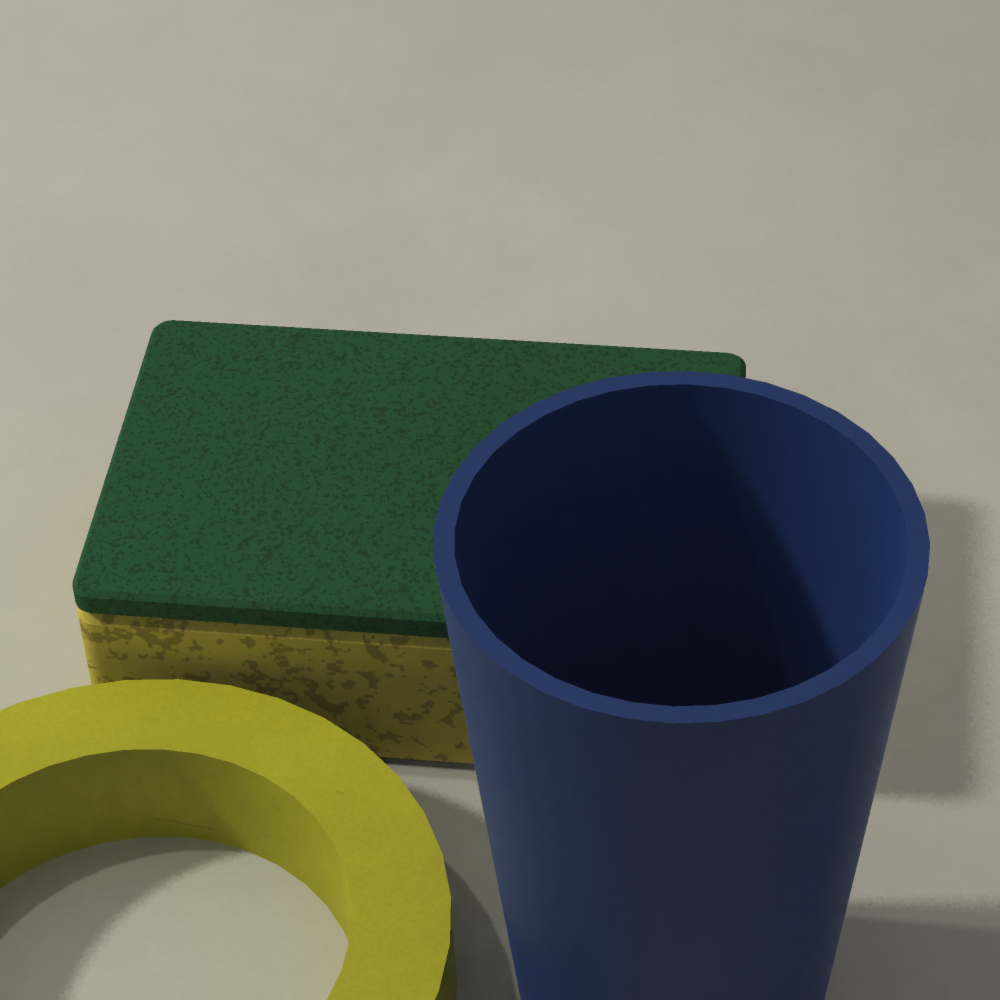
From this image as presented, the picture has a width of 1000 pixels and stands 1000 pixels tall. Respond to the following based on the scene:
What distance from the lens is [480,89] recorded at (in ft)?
2.21

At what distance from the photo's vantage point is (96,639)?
20.09 inches

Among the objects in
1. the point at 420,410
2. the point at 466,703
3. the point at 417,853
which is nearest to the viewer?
the point at 466,703

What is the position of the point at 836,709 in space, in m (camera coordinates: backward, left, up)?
(-0.386, -0.045, -0.028)

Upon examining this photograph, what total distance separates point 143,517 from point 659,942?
0.471 ft

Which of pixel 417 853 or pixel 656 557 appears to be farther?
pixel 417 853

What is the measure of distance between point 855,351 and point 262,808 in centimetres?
17.7

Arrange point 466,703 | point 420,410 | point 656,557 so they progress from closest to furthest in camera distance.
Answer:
point 466,703
point 656,557
point 420,410

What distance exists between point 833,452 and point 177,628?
0.458 feet

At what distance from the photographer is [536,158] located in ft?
2.14

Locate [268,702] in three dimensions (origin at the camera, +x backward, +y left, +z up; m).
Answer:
(-0.504, 0.041, -0.036)

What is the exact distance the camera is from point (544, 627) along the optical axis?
0.45 meters

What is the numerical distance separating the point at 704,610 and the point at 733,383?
4.4 cm

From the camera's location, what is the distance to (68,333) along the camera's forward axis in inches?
24.17

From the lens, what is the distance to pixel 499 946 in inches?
19.47

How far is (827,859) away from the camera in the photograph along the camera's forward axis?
41.8 cm

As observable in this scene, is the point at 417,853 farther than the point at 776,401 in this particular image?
Yes

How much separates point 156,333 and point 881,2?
0.755 ft

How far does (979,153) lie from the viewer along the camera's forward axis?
0.65 meters

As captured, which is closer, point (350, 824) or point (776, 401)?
point (776, 401)

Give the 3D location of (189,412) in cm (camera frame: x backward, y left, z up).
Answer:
(-53.5, 5.8, 1.6)

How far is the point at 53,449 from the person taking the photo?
0.59 metres
